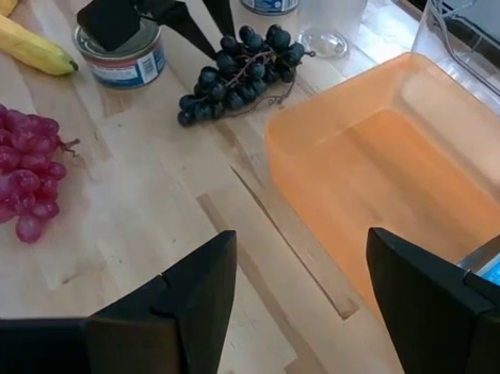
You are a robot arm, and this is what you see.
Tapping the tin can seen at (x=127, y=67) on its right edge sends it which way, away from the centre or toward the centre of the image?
Away from the centre
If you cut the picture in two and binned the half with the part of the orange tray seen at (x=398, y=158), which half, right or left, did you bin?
Right
